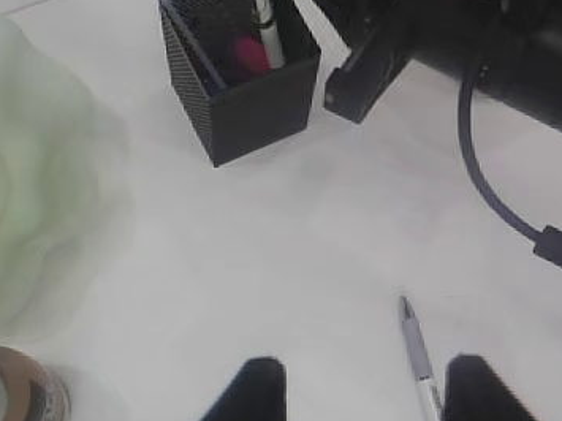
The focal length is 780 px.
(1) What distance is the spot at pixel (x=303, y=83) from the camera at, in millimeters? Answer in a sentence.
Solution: Judging by eye, the spot at pixel (x=303, y=83) is 476mm from the camera.
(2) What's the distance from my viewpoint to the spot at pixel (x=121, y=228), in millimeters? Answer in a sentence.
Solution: From the lens, the spot at pixel (x=121, y=228) is about 521mm away.
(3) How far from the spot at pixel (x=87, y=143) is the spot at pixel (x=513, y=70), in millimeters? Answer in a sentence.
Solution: In the real scene, the spot at pixel (x=513, y=70) and the spot at pixel (x=87, y=143) are separated by 320mm, point to point.
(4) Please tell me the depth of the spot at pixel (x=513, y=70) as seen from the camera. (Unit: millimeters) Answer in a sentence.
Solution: The picture puts the spot at pixel (x=513, y=70) at a depth of 312mm.
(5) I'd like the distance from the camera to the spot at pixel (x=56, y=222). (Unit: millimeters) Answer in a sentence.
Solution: Seen from the camera, the spot at pixel (x=56, y=222) lies at a depth of 508mm.
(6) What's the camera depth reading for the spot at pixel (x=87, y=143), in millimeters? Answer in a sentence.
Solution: Looking through the camera, the spot at pixel (x=87, y=143) is about 540mm away.
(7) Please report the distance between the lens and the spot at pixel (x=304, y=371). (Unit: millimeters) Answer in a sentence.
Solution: From the lens, the spot at pixel (x=304, y=371) is about 496mm away.
